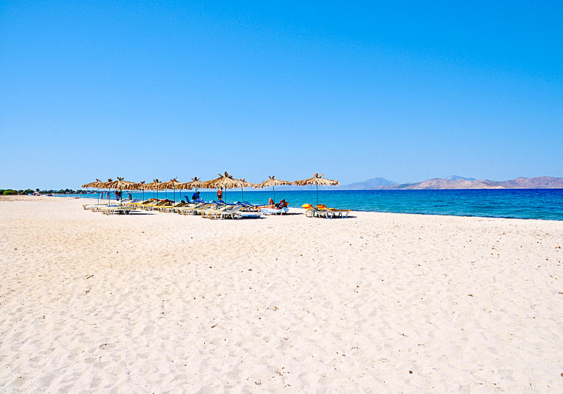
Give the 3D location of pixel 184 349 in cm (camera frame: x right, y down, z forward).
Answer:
(-113, 177, 407)

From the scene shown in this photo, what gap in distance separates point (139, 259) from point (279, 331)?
5139mm

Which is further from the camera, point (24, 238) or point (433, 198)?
point (433, 198)

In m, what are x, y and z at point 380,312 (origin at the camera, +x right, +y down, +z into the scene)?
(1.44, 1.68, 5.11)

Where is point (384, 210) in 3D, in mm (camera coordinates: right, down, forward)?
(9916, 1276, 33844)

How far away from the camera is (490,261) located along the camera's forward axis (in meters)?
8.00

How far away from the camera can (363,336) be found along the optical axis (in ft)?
14.3

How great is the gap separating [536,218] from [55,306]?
95.1 ft

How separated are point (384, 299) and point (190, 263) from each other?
4399 millimetres

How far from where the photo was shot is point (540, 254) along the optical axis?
344 inches

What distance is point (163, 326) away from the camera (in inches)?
186

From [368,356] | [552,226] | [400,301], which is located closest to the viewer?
[368,356]

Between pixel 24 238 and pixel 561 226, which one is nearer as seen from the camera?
pixel 24 238

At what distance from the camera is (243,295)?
592 cm

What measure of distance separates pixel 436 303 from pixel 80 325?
16.9ft

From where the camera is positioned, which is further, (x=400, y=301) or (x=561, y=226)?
(x=561, y=226)

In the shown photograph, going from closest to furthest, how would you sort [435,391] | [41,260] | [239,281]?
[435,391]
[239,281]
[41,260]

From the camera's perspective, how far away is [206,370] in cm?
362

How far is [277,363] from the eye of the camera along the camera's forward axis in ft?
12.4

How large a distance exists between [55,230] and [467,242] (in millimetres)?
14342

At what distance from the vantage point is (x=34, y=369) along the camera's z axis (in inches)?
142

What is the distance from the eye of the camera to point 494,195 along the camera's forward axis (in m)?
73.3

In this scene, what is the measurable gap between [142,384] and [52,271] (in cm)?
521
